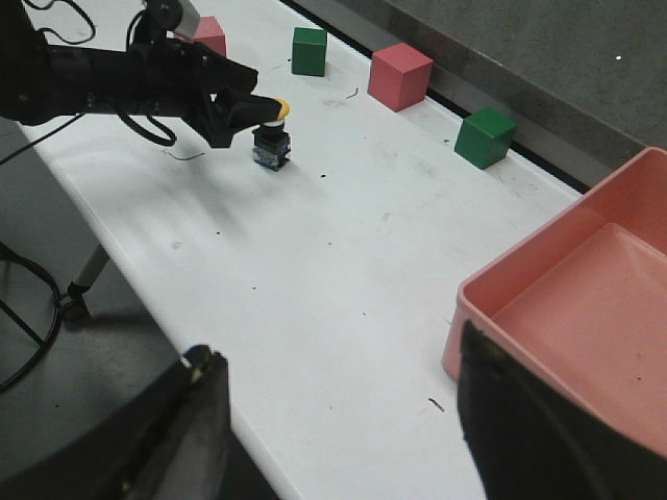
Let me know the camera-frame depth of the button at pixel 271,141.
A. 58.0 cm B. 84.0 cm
A
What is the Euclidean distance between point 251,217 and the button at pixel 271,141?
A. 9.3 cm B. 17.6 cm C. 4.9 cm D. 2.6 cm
A
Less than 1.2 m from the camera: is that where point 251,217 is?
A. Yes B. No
A
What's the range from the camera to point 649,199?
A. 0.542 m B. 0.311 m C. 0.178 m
A
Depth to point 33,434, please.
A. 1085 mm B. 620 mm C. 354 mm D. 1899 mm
A
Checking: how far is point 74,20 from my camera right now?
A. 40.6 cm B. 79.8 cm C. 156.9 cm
B
